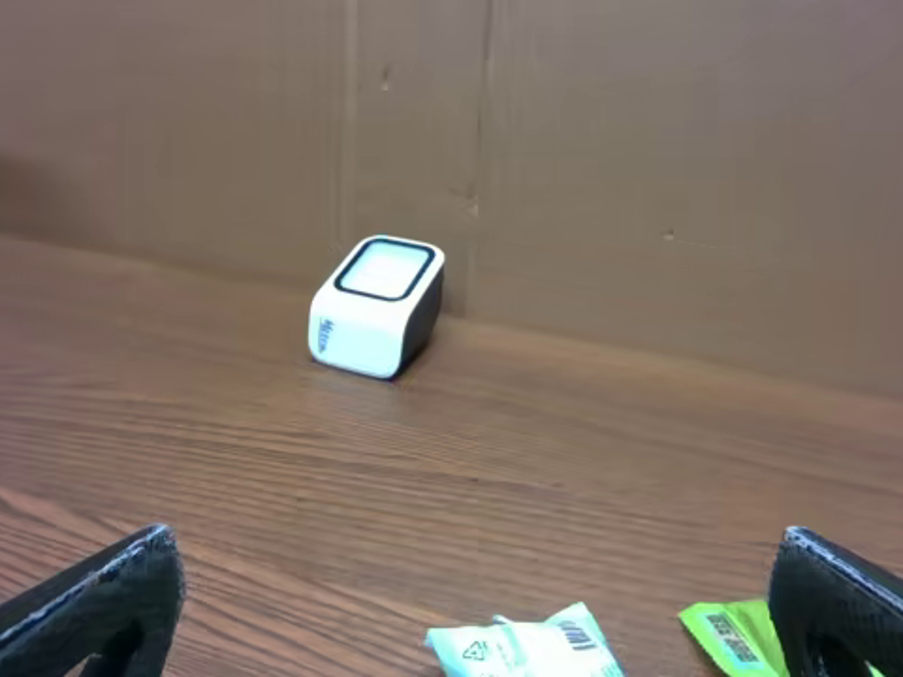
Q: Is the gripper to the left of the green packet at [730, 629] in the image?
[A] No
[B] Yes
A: B
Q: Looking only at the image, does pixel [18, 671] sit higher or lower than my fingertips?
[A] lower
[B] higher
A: A
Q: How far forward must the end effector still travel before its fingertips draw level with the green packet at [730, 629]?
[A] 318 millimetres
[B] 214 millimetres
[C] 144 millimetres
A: C
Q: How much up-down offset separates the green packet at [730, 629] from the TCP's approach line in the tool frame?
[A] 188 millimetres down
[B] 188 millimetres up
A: A
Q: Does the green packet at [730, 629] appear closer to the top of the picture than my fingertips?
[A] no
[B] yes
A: A
